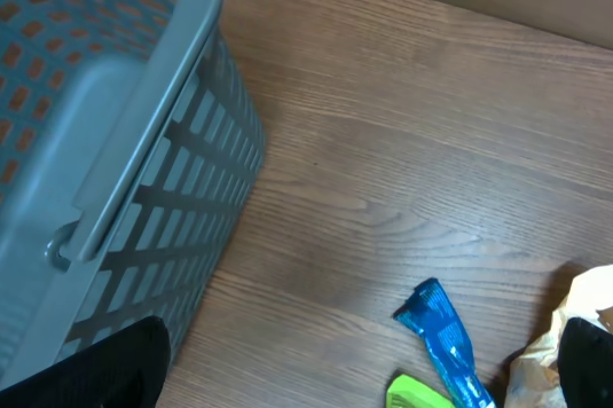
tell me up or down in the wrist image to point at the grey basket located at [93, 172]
Shift up.
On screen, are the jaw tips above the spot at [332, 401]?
Yes.
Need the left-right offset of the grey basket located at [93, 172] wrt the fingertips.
Best guess: 4.0in left.
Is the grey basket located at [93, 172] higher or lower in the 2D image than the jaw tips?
The grey basket located at [93, 172] is higher in the 2D image.
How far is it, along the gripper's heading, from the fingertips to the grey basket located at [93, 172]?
2.5in.
